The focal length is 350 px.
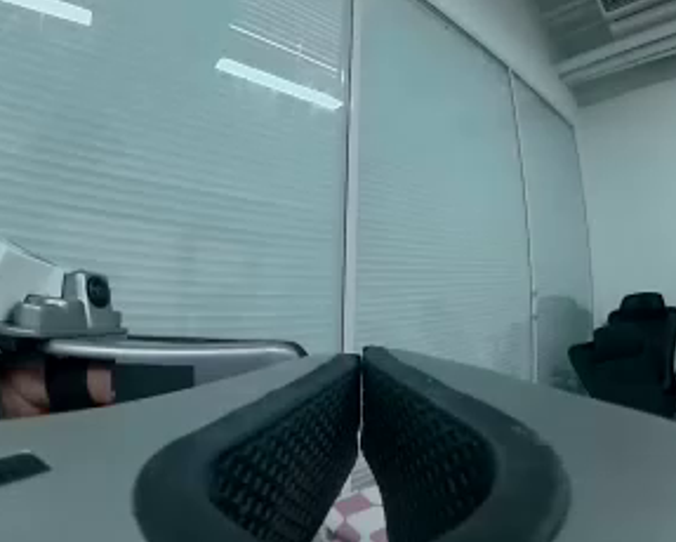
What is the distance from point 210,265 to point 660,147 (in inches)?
115.87

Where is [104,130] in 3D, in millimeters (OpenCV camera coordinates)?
(-457, -243, 590)

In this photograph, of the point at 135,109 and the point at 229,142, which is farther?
the point at 229,142

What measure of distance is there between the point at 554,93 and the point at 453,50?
1284mm

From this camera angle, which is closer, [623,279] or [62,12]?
[62,12]

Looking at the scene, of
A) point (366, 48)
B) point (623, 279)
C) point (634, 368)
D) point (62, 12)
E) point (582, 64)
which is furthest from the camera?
point (623, 279)

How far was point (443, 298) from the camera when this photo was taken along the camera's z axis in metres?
1.167

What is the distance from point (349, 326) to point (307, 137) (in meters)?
0.493

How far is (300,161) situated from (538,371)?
1.511 meters

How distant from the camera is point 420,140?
3.625ft

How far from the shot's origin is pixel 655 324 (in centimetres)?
196.3

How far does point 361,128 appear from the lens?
95.4 centimetres

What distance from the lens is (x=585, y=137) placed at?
2311 millimetres

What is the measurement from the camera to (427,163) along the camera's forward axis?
3.692ft

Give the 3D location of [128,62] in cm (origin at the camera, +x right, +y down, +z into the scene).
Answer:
(-44.6, -39.9, 59.5)

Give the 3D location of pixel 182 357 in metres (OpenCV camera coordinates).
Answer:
(-0.061, 0.035, 0.139)

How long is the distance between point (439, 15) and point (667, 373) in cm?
260.0

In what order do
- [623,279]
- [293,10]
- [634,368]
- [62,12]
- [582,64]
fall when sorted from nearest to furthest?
[62,12] → [293,10] → [634,368] → [582,64] → [623,279]

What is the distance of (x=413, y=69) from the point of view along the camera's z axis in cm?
109.4

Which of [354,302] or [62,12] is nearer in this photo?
[62,12]

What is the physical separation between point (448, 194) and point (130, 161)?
0.981 m

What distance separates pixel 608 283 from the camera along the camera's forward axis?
7.412 feet

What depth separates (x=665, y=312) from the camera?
192.6cm
